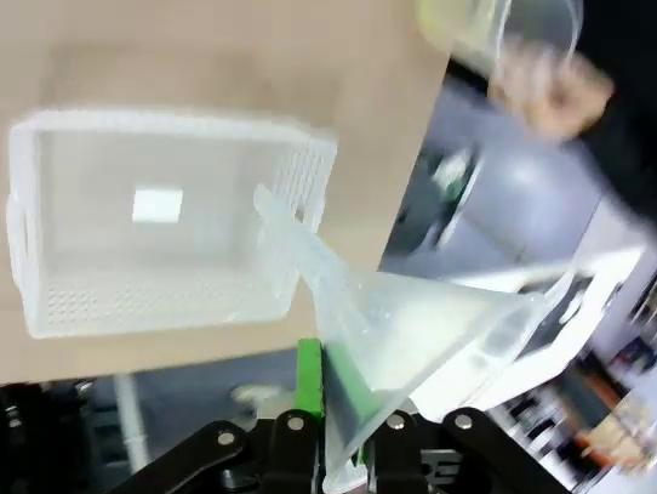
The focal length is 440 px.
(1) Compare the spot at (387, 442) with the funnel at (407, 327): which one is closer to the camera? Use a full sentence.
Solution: Between the funnel at (407, 327) and the spot at (387, 442), the nearer to the camera turns out to be the spot at (387, 442).
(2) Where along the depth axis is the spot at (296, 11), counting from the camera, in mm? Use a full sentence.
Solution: The distance from the camera to the spot at (296, 11) is 388 mm.
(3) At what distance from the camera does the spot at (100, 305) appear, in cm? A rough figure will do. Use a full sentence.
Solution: In camera coordinates, the spot at (100, 305) has a depth of 42 cm.
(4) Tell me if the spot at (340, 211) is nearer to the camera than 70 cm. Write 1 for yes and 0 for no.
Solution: 1
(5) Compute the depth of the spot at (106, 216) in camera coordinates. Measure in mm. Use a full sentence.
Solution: In this image, the depth of the spot at (106, 216) is roughly 410 mm.
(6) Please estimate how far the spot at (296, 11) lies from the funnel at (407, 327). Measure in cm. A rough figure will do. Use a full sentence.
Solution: The real-world distance between the spot at (296, 11) and the funnel at (407, 327) is approximately 37 cm.
